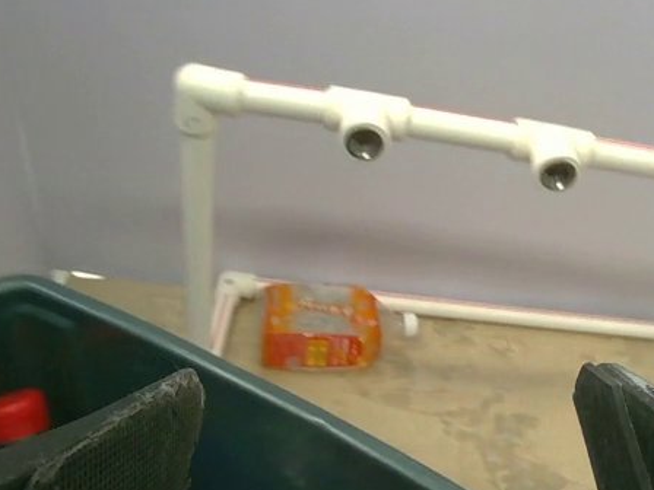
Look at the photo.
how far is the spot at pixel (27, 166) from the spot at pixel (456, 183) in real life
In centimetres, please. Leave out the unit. 49.6
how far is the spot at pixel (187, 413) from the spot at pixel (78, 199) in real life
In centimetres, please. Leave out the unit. 72.4
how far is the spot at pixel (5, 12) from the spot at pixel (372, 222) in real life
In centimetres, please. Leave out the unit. 43.8
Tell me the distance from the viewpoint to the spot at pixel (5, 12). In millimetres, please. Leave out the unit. 676
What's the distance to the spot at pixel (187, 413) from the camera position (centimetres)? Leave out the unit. 14.1
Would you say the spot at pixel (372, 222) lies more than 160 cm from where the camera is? no
